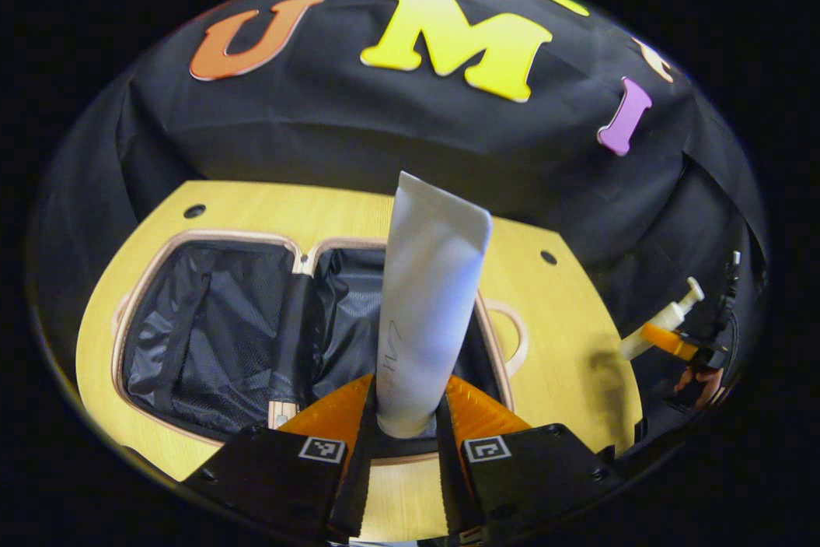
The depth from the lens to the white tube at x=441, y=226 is 68 mm.
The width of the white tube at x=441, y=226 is 32 mm.
